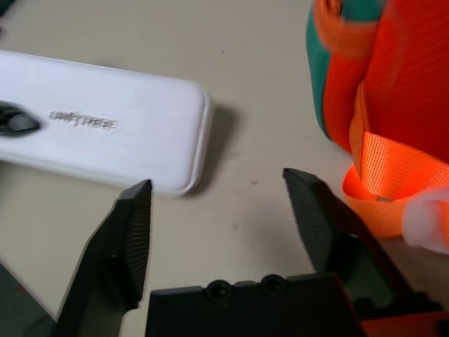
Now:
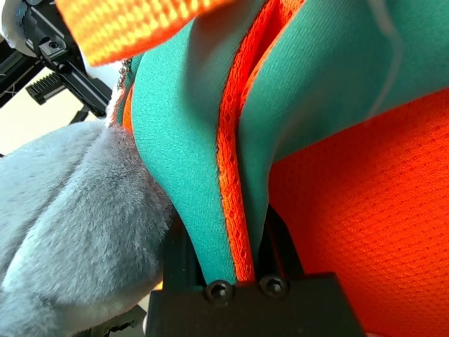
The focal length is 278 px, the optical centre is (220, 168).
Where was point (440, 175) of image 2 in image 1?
out of view
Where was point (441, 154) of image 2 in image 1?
out of view
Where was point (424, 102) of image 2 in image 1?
out of view
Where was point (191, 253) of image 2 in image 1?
moved
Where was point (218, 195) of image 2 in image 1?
moved
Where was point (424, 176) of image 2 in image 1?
out of view
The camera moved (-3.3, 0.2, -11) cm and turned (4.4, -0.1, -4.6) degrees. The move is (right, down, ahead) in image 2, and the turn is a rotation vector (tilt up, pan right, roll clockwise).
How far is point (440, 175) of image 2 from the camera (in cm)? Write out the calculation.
Match in image 1: out of view, so can't triangulate
Depth by eye ≈ 10.9 cm
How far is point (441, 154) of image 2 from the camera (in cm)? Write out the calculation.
Match in image 1: out of view, so can't triangulate
Depth by eye ≈ 10.7 cm
